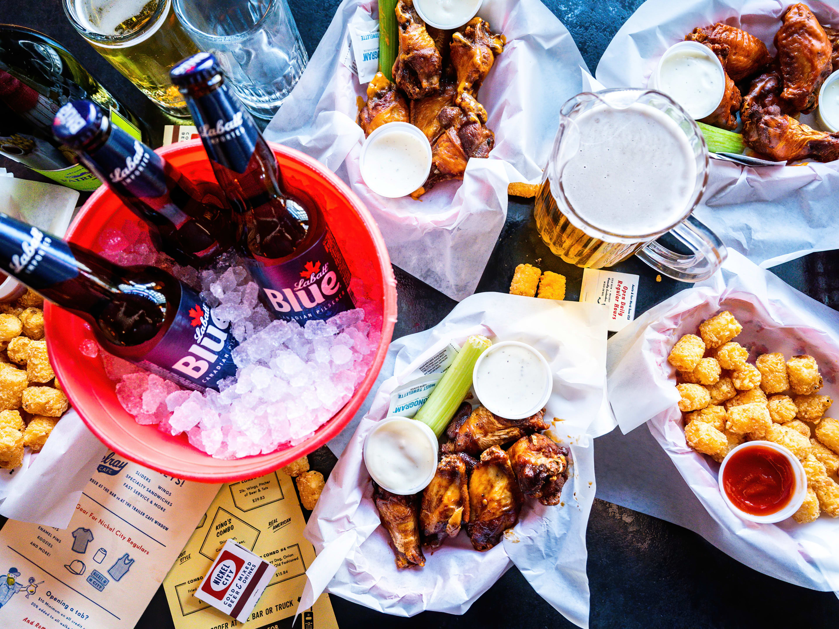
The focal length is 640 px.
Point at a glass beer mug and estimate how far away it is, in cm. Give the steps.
Position in the image: (628, 184)
Edge pixels: (581, 94), (675, 278)
Apparent size = sqrt((675 - 581)^2 + (278 - 94)^2) = 207 px
Physical size: about 14.1 cm
Distance from the camera = focal length * physical size / apparent size = 640 * 14.1 / 207 = 43.6 cm
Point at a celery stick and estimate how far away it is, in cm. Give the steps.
Position in the image: (452, 386)
Edge pixels: (429, 427), (482, 336)
Apparent size = sqrt((482 - 429)^2 + (427 - 336)^2) = 105 px
Physical size: about 8.1 cm
Distance from the camera = focal length * physical size / apparent size = 640 * 8.1 / 105 = 49.4 cm
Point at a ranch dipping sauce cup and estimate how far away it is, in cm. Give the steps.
Position in the image: (513, 380)
Edge pixels: (477, 359), (547, 400)
Apparent size = sqrt((547 - 477)^2 + (400 - 359)^2) = 81 px
Physical size: about 6.1 cm
Distance from the camera = focal length * physical size / apparent size = 640 * 6.1 / 81 = 48.2 cm
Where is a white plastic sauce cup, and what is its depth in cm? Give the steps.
Position in the image: (796, 491)
Edge pixels: (719, 473), (806, 494)
Apparent size = sqrt((806 - 719)^2 + (494 - 473)^2) = 89 px
Physical size: about 6.5 cm
Distance from the camera = focal length * physical size / apparent size = 640 * 6.5 / 89 = 46.7 cm
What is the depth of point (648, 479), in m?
0.52
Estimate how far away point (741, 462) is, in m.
0.48
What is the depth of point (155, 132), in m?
0.53
